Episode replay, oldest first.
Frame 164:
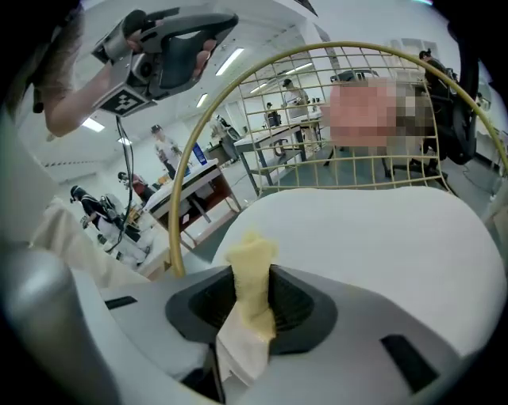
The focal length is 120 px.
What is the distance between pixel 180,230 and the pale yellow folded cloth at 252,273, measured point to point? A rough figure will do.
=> about 103 cm
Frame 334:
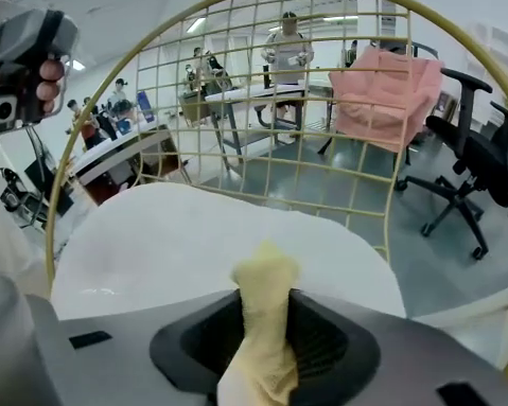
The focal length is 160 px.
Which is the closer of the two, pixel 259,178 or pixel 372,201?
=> pixel 372,201
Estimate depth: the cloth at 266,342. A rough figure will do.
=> about 9 cm
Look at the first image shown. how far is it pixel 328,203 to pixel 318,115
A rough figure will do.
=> about 182 cm
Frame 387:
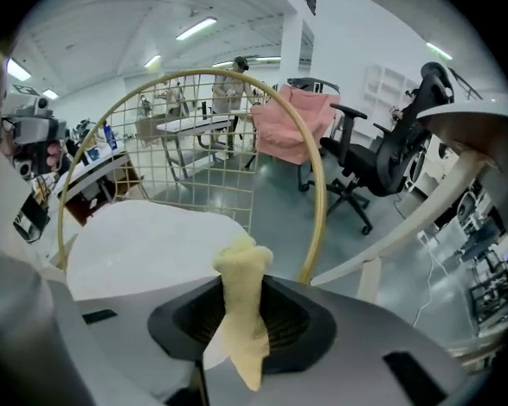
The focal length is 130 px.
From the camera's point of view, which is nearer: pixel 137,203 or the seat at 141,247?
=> the seat at 141,247
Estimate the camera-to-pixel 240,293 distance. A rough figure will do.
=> about 9 cm
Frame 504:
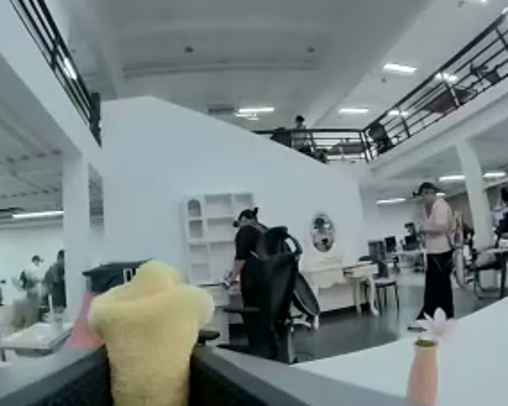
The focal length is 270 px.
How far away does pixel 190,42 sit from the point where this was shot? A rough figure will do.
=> about 545 cm
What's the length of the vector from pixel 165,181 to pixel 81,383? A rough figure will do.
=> about 364 cm
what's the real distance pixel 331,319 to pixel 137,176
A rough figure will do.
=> about 347 cm
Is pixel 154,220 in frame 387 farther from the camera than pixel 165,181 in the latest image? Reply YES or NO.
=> NO
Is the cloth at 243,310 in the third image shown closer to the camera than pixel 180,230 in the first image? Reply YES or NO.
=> YES
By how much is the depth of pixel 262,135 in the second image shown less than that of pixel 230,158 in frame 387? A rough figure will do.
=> 30 cm
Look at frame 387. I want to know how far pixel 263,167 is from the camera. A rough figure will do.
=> about 143 cm
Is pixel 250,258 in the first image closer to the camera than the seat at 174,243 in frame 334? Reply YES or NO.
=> YES
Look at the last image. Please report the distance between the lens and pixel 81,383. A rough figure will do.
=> about 6 cm
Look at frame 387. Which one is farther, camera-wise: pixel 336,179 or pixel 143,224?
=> pixel 336,179
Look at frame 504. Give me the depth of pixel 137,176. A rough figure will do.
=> about 340 cm
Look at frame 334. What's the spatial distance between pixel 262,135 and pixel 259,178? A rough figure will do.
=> about 44 cm
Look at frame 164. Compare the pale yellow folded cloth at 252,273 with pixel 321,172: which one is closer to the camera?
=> the pale yellow folded cloth at 252,273
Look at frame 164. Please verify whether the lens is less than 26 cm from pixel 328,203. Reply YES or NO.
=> YES
